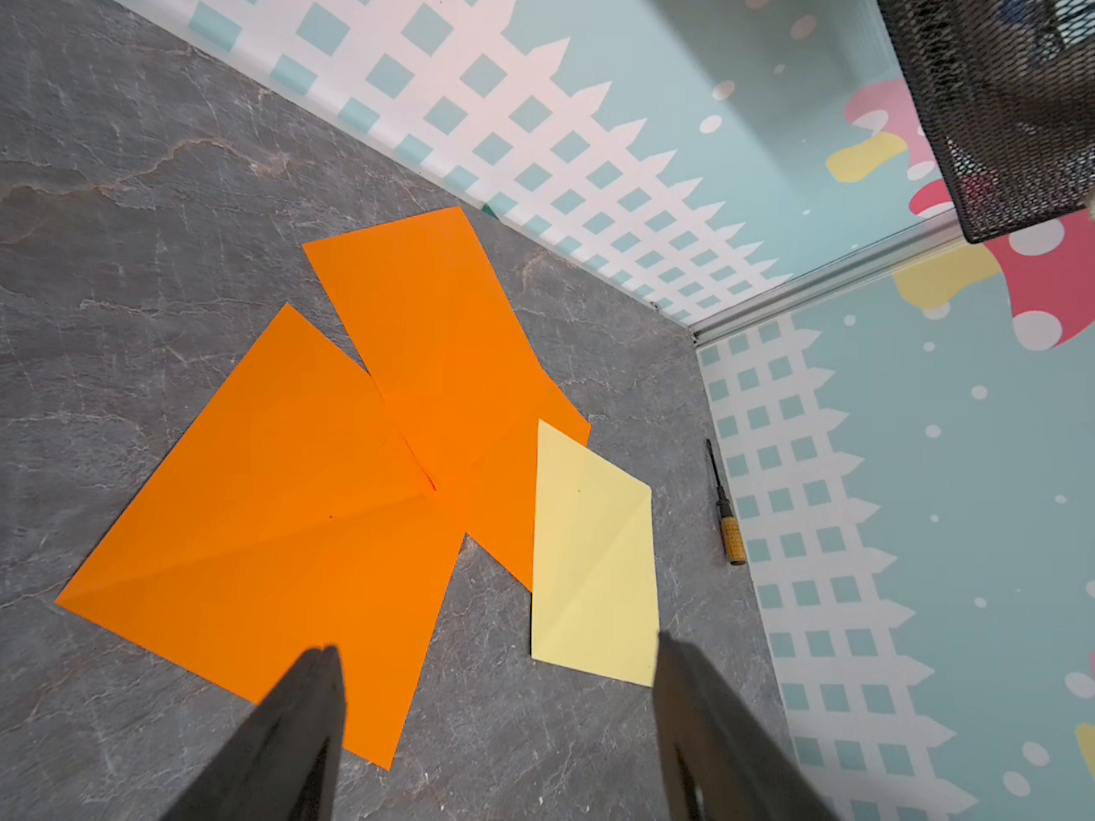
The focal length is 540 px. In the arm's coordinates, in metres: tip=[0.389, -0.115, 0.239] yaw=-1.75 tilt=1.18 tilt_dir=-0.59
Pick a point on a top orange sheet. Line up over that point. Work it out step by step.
Top orange sheet: at (421, 304)
Going straight down, the gripper lands at: (129, 710)
Error right in the picture ≈ 0.129 m
Error up in the picture ≈ 0.272 m
Picture right, in the arm's axes = (cos(yaw), sin(yaw)) = (cos(-1.75), sin(-1.75)) = (-0.178, -0.984)
Picture up, in the arm's axes = (-sin(yaw), cos(yaw)) = (0.984, -0.178)
Move = error right * picture right + error up * picture up = 0.129 * (-0.178, -0.984) + 0.272 * (0.984, -0.178) = (0.245, -0.175) m
Goal = tip + move = (0.389, -0.115) + (0.245, -0.175) = (0.634, -0.290) m
Distance to move = sqrt(0.245^2 + (-0.175)^2) = 0.301 m
Lined up before moving (within 0.02 m)? 0.301 >= 0.02, so no
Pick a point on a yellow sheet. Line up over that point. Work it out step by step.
Yellow sheet: at (593, 560)
Going straight down, the gripper lands at: (129, 710)
Error right in the picture ≈ 0.348 m
Error up in the picture ≈ 0.118 m
Picture right, in the arm's axes = (cos(yaw), sin(yaw)) = (cos(-1.75), sin(-1.75)) = (-0.178, -0.984)
Picture up, in the arm's axes = (-sin(yaw), cos(yaw)) = (0.984, -0.178)
Move = error right * picture right + error up * picture up = 0.348 * (-0.178, -0.984) + 0.118 * (0.984, -0.178) = (0.054, -0.363) m
Goal = tip + move = (0.389, -0.115) + (0.054, -0.363) = (0.443, -0.478) m
Distance to move = sqrt(0.054^2 + (-0.363)^2) = 0.367 m
Lined up before moving (within 0.02 m)? 0.367 >= 0.02, so no
